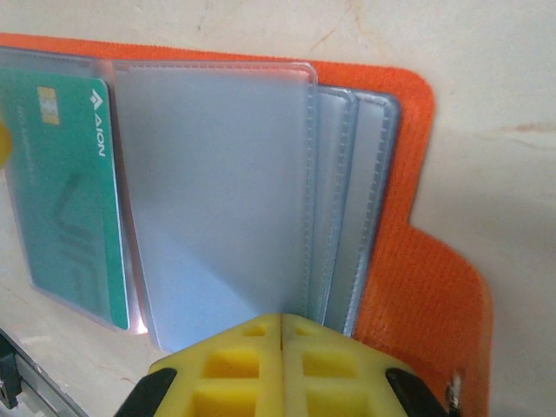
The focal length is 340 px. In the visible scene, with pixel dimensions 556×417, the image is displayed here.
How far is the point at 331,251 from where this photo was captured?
0.270 feet

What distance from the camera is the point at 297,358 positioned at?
0.068 meters

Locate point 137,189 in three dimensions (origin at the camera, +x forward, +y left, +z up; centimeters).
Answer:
(10.6, 4.3, 0.6)

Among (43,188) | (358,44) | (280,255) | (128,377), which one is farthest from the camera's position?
(128,377)

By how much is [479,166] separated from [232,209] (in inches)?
2.25

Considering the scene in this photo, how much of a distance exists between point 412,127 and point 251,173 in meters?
0.038

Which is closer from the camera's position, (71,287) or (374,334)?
(374,334)

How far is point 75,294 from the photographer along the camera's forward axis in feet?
0.476

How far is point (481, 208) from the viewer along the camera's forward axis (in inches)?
2.55

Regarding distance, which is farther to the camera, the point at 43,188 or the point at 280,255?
the point at 43,188

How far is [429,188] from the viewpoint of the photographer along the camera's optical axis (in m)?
0.069

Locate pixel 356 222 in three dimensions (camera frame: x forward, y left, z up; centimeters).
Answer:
(7.7, -1.8, -0.3)

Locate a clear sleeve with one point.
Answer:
(218,192)

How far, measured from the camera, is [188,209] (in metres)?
0.098

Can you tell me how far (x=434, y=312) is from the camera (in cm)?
7.5

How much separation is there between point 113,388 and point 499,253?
0.196 m

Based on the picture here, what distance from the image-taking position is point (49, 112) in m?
0.112

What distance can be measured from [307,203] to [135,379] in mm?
142
